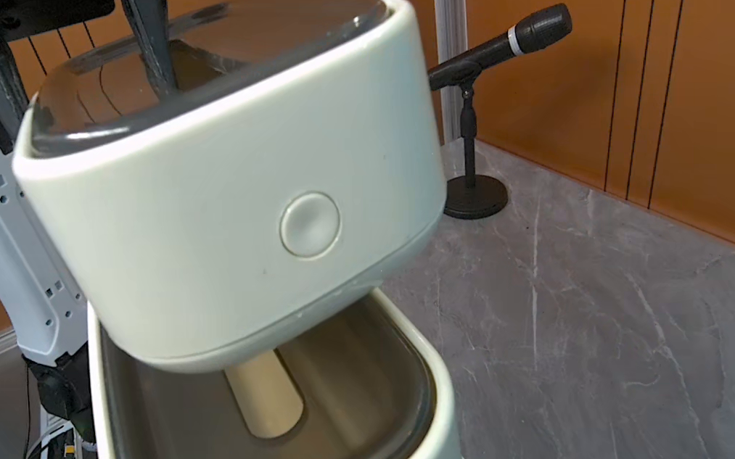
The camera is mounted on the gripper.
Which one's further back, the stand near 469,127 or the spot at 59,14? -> The stand near 469,127
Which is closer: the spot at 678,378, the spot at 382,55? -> The spot at 382,55
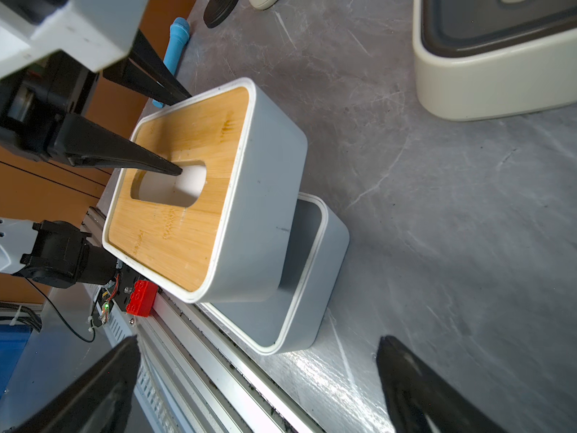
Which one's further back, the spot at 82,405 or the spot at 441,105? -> The spot at 441,105
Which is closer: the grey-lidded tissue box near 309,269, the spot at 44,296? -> The grey-lidded tissue box near 309,269
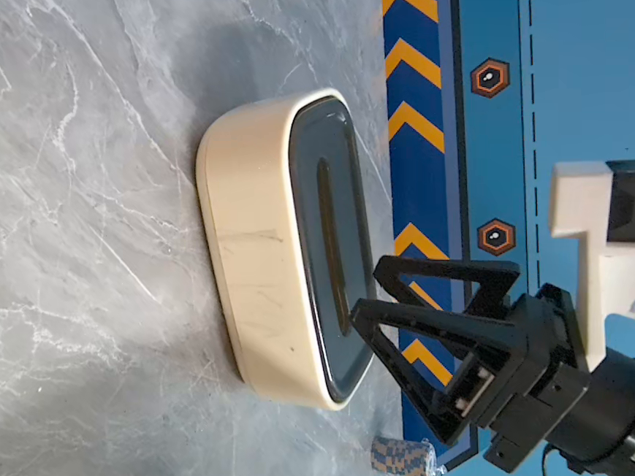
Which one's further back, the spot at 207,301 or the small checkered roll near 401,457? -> The small checkered roll near 401,457
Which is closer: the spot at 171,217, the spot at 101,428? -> The spot at 101,428
